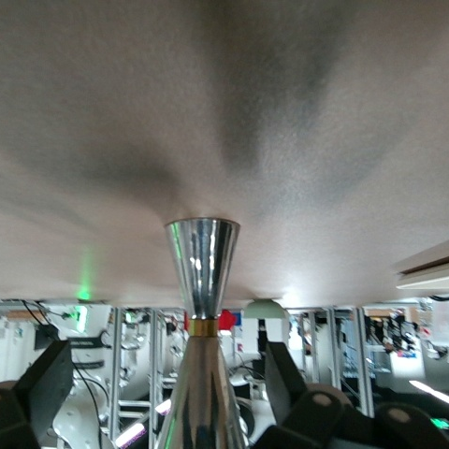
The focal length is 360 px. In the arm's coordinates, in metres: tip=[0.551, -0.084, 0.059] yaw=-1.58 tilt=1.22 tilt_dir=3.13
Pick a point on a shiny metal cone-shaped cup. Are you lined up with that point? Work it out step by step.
Shiny metal cone-shaped cup: pixel (203, 418)
Where the gripper would land if lowered straight down: (168, 365)
Offset right in the picture ≈ 0.015 m
Offset up in the picture ≈ 0.005 m, ignoring height (the point only appears below the landing spot because of the viewpoint)
Picture right, in the arm's axes = (cos(yaw), sin(yaw)) = (cos(-1.58), sin(-1.58)) = (-0.009, -1.000)
Picture up, in the arm's axes = (-sin(yaw), cos(yaw)) = (1.000, -0.009)
Move = offset right × picture right + offset up × picture up = 0.015 × (-0.009, -1.000) + 0.005 × (1.000, -0.009) = (0.005, -0.015) m
New position = tip + move = (0.551, -0.084) + (0.005, -0.015) = (0.556, -0.099) m
Distance to move = √(0.005² + (-0.015)²) = 0.016 m
Lined up (within 0.02 m)? 0.016 < 0.02, so yes
